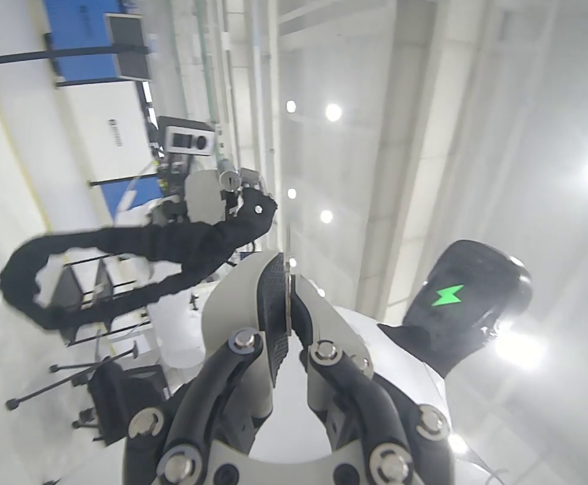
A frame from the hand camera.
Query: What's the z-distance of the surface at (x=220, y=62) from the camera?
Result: 13.9 ft
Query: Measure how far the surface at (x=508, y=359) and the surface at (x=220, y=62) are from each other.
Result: 17.4 ft
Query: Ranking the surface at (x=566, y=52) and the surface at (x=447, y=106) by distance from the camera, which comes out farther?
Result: The surface at (x=447, y=106)
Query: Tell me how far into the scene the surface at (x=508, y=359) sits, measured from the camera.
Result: 10.0 ft
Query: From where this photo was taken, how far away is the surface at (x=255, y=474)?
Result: 0.2 ft
